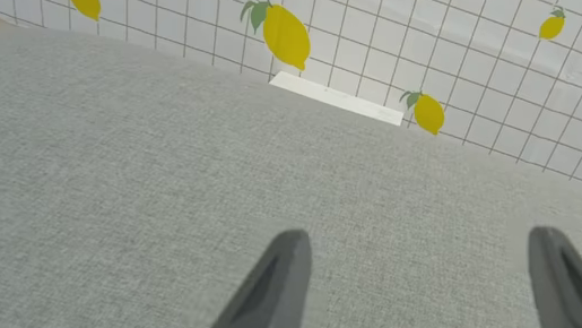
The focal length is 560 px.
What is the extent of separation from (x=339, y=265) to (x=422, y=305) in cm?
4.2

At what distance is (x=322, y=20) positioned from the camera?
2.884 feet

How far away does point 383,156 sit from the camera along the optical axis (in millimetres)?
355

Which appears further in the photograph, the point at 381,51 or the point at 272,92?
the point at 381,51

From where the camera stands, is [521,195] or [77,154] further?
[521,195]

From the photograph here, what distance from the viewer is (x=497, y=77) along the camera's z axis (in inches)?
32.78

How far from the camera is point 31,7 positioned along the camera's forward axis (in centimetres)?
102.8

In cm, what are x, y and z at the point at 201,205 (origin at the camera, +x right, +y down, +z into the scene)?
(-4.2, 2.0, 27.7)

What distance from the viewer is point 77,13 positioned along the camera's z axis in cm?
100.5

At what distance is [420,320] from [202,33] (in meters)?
0.799

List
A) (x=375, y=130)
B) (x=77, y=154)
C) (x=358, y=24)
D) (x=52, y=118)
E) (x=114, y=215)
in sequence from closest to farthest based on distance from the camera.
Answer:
(x=114, y=215) < (x=77, y=154) < (x=52, y=118) < (x=375, y=130) < (x=358, y=24)

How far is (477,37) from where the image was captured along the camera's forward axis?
0.814 meters

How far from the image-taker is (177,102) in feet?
1.206

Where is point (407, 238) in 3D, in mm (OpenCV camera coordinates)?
(59, 37, 278)

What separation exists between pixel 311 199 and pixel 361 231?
1.28 inches

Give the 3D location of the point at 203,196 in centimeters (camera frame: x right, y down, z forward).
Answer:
(-4.2, 1.6, 28.4)

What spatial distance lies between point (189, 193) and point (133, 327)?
3.37 inches

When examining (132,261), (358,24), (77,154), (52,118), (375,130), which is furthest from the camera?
(358,24)

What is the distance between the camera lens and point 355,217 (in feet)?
0.939

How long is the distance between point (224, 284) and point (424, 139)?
0.209 metres

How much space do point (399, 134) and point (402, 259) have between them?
0.156 m

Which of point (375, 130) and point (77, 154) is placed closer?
point (77, 154)

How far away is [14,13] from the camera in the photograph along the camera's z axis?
3.384ft
